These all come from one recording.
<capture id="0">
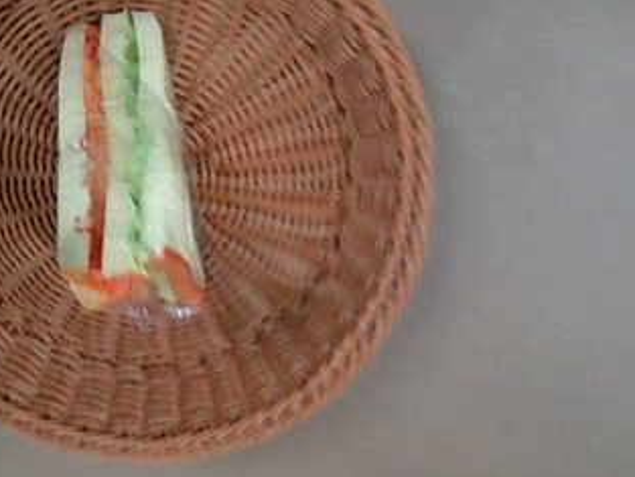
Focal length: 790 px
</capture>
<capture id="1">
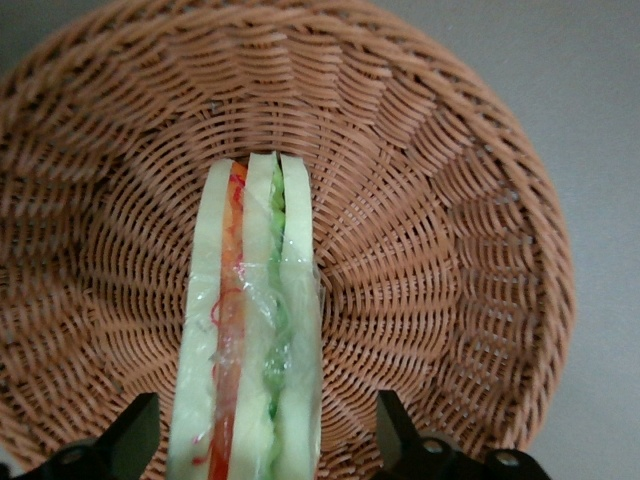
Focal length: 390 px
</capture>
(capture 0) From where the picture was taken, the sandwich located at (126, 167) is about 341 mm away.
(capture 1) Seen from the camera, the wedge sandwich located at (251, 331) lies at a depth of 151 mm.
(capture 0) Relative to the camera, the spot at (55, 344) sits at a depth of 409 mm.
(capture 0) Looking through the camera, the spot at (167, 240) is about 337 mm away.
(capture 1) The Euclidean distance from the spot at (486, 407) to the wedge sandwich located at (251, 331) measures 131 mm.
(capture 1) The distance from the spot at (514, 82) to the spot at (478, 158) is 57 mm.
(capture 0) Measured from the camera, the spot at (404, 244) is 387 mm away.
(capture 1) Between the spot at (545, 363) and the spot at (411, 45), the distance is 157 mm.
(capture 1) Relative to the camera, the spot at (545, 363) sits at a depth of 184 mm.
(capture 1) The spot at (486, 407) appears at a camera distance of 199 mm.
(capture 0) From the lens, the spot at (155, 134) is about 353 mm away.
